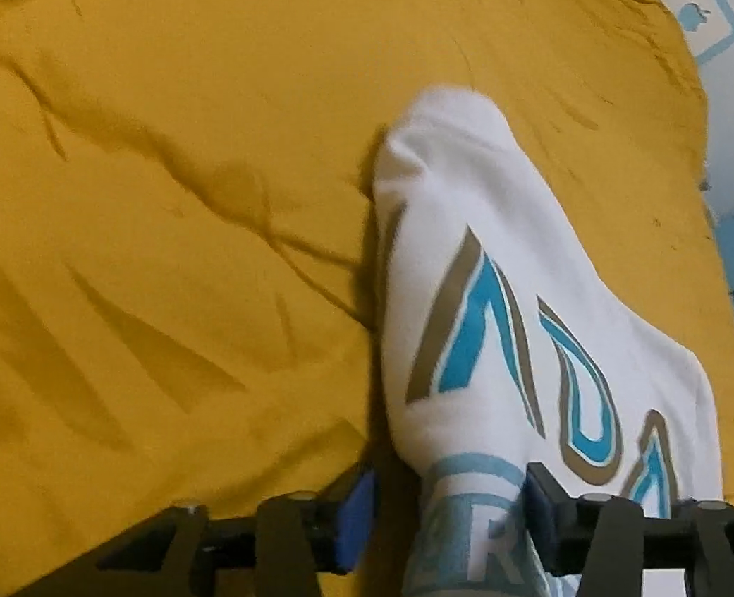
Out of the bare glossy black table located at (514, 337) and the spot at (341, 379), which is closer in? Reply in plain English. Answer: I can't see the bare glossy black table here.
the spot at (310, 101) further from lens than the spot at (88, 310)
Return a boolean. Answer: true
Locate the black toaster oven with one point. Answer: This photo doesn't show any black toaster oven.
